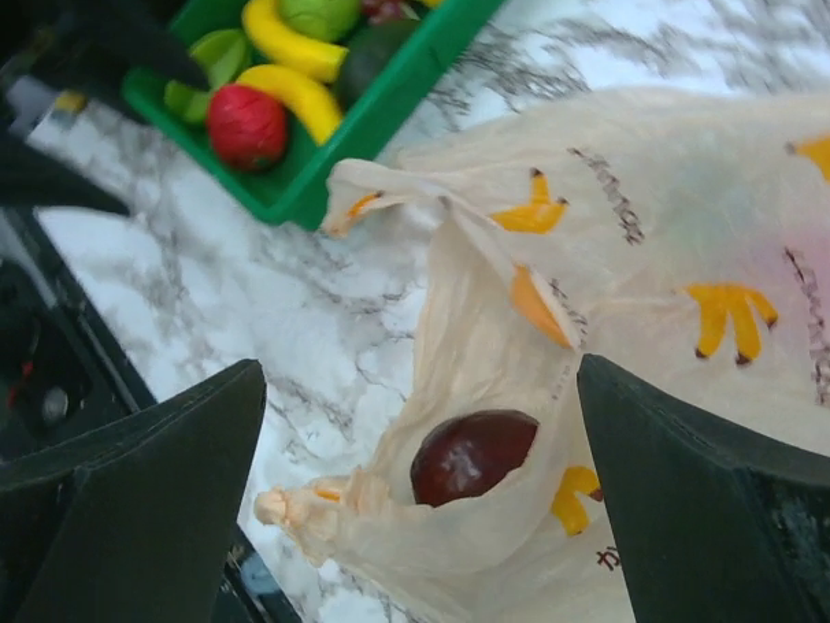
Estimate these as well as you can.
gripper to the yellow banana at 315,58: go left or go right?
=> left
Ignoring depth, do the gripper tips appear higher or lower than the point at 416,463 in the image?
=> higher
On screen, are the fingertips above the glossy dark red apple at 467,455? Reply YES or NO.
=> YES
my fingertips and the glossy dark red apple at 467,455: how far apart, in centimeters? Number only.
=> 16.1
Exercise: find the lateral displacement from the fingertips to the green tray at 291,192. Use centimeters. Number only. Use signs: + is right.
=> -10.1
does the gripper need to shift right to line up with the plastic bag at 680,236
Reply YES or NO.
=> YES
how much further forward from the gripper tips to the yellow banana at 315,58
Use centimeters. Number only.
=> 36.9
